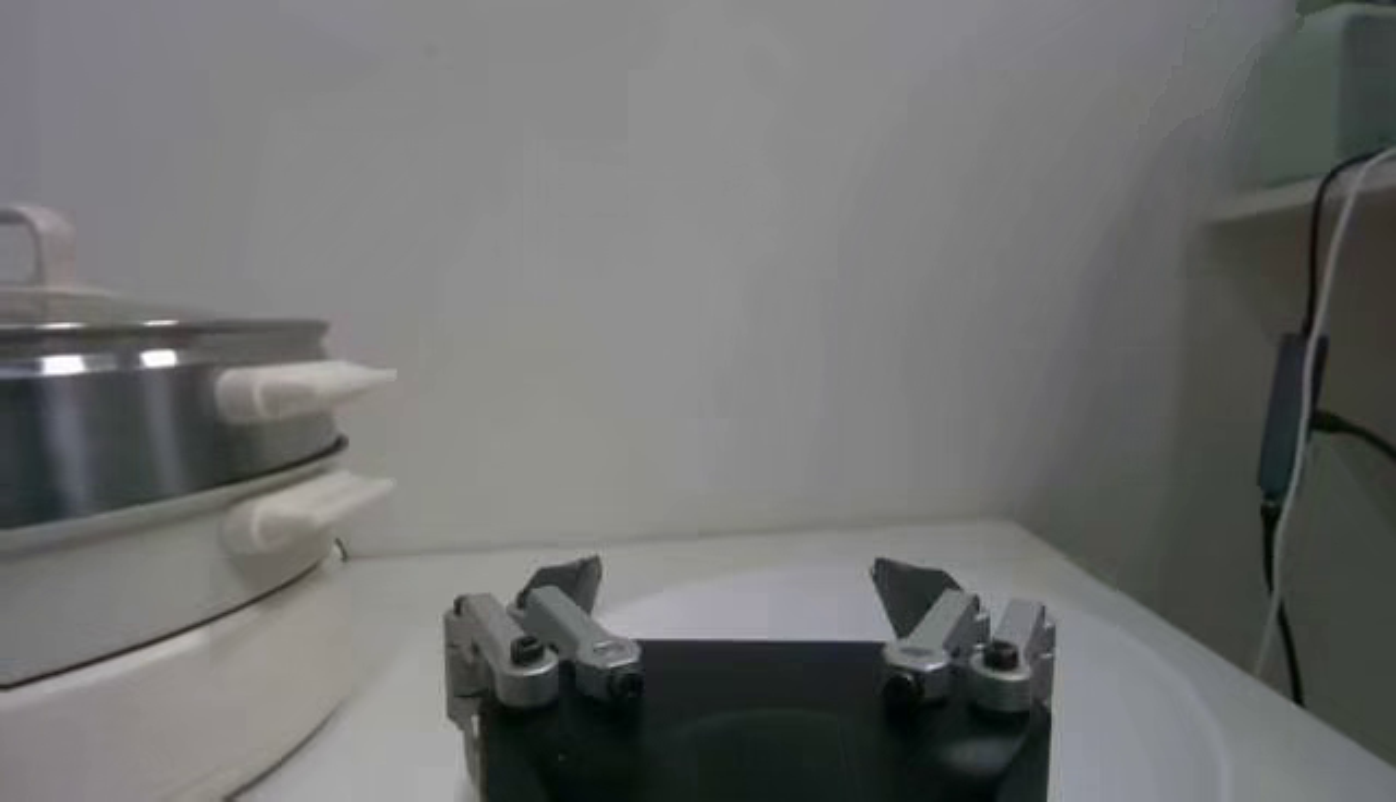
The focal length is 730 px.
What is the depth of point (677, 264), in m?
0.63
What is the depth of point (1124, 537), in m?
0.69
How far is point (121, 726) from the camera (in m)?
0.28
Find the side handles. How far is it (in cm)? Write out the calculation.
Location: (306, 389)
Edge pixels: (217, 398), (384, 384)
Size in pixels = sqrt((384 - 217)^2 + (398 - 384)^2) = 168 px
True size: about 7.6 cm
Depth = focal length * true size / size in pixels = 730 * 7.6 / 168 = 33.0 cm
